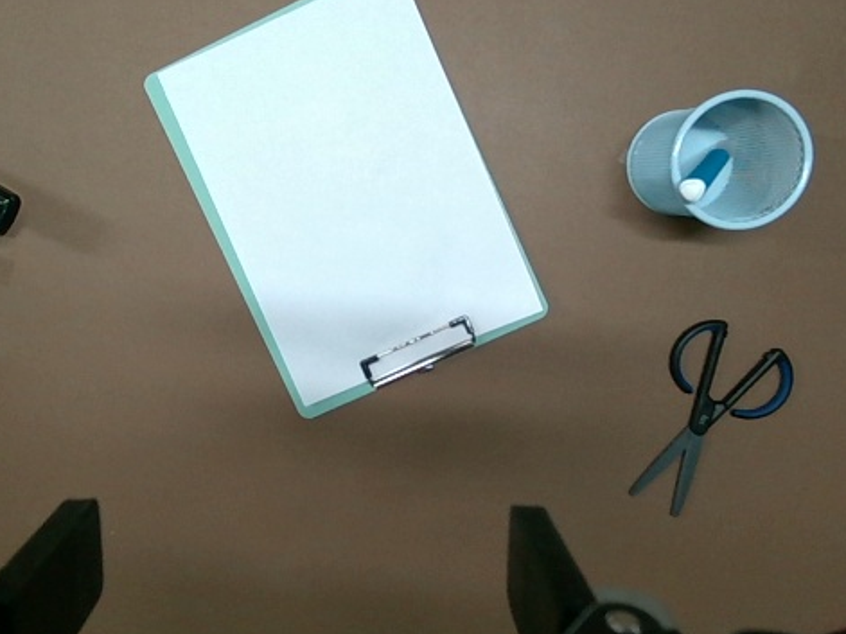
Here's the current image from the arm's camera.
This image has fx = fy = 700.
* **the blue marker offset from the fingertips along pointing direction:** 28 centimetres
* **L/R offset from the fingertips to the blue marker:** Right by 22 centimetres
